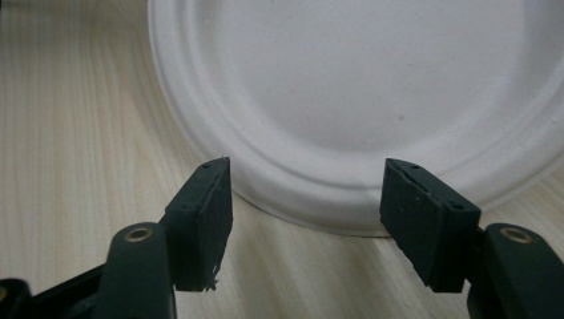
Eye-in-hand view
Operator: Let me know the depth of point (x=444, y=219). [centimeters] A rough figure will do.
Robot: 6
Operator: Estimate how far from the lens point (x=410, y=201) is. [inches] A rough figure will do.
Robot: 3
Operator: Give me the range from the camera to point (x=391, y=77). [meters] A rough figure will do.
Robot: 0.13
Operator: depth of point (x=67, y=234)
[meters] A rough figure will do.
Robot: 0.12
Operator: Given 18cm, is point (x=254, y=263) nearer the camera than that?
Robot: Yes.
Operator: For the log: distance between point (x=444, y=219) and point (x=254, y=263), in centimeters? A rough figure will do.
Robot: 7
